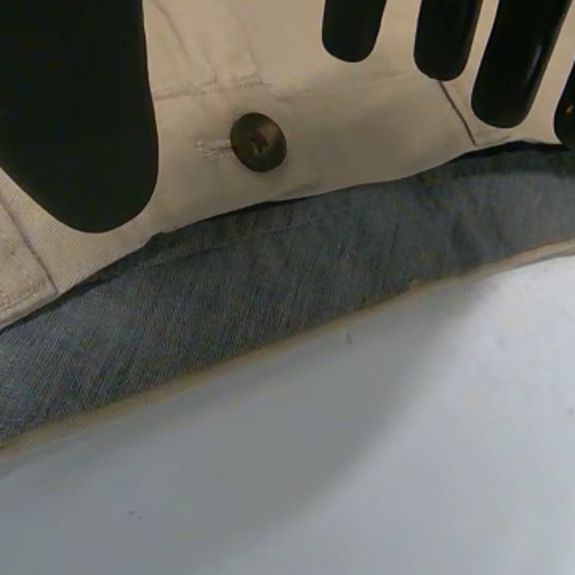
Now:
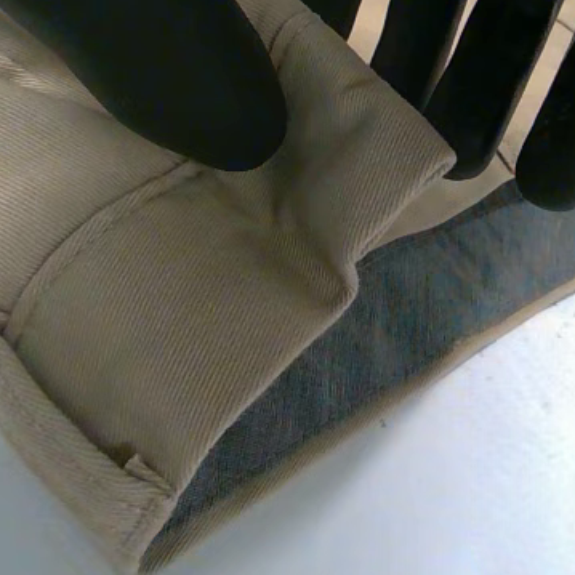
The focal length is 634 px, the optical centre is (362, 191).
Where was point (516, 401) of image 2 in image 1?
[473, 335]
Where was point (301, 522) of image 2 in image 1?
[269, 405]
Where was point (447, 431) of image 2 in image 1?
[405, 352]
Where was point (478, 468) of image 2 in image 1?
[428, 384]
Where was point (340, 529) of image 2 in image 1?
[300, 414]
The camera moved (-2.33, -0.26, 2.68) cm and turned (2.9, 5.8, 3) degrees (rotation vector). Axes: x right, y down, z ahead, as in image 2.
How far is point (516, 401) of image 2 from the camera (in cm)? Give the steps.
Same point in image 1: (473, 335)
Lens distortion: small
With the camera's turn undone = (473, 335) rotated by (-2.9, -5.8, -3) degrees = (417, 363)
Shift in x = 417 − 516 = -99 px
Pixels from centre = 417 − 362 = 55 px
Depth = (focal length × move right − pixels from centre × move ahead) / shift = (634 × (-2.33) − 55 × 2.68) / (-99) = (-1477.22 − 147.4) / (-99) = -1624.62 / (-99) = 16.4 cm
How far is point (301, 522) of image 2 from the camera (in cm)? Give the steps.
Same point in image 1: (269, 405)
Lens distortion: small
With the camera's turn undone = (269, 405) rotated by (-2.9, -5.8, -3) degrees = (213, 453)
Shift in x = 213 − 301 = -88 px
Pixels from centre = 213 − 362 = -149 px
Depth = (focal length × move right − pixels from centre × move ahead) / shift = (634 × (-2.33) − (-149) × 2.68) / (-88) = (-1477.22 − (-399.32)) / (-88) = -1077.9 / (-88) = 12.2 cm
